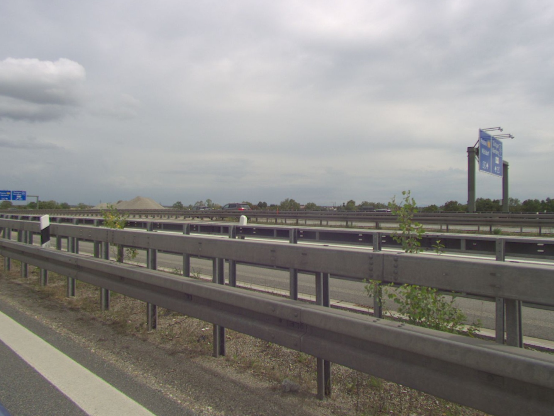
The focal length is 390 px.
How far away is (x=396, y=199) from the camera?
4.14 metres

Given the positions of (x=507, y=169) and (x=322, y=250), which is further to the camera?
(x=507, y=169)

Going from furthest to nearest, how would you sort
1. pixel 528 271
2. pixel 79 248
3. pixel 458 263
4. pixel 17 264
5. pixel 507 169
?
1. pixel 507 169
2. pixel 79 248
3. pixel 17 264
4. pixel 458 263
5. pixel 528 271

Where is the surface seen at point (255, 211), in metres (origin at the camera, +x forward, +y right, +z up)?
(28.90, -1.60, -0.27)

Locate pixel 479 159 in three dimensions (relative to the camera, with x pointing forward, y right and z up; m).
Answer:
(37.30, 19.80, 4.58)

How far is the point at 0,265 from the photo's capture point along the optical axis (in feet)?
30.3

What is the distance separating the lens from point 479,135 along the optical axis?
3758cm

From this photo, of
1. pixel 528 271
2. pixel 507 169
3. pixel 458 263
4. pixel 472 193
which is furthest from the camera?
pixel 507 169

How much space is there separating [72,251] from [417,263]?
31.0ft

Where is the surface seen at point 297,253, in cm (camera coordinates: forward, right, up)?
(1115, 60, -128)

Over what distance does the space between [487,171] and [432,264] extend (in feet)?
117

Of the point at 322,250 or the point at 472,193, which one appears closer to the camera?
the point at 322,250

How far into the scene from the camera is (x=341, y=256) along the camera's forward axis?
1077cm

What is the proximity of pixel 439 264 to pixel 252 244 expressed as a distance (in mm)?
6650

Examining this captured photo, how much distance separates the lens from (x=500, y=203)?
48.0 meters

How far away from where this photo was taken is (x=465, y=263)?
9.06m

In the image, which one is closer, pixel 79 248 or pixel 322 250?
pixel 322 250

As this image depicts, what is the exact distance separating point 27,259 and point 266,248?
6781 millimetres

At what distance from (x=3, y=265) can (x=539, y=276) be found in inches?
465

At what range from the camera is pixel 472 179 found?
121ft

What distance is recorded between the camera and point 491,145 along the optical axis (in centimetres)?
4091

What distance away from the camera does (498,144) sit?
143ft

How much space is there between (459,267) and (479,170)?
33.3m
